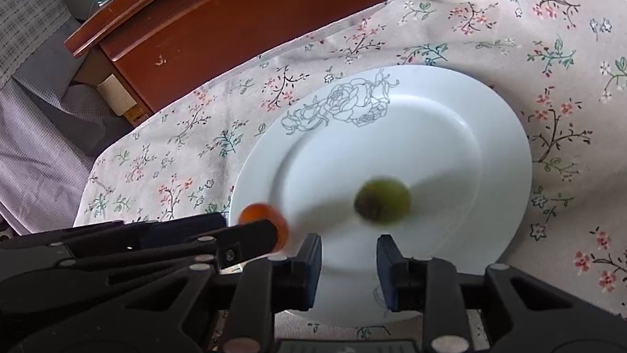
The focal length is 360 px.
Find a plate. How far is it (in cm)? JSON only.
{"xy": [445, 135], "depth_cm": 23.3}
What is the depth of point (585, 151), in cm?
18.7
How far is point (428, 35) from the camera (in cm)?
31.6
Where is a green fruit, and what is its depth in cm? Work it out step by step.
Position in the image: (382, 200)
Opposite edges: (355, 195), (411, 206)
Apparent span = √((411 - 355)² + (206 - 195)²) = 57 px
True span ≈ 3.7 cm
Depth = focal length × true span / apparent span = 360 × 3.7 / 57 = 23.4 cm
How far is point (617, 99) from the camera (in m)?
0.18
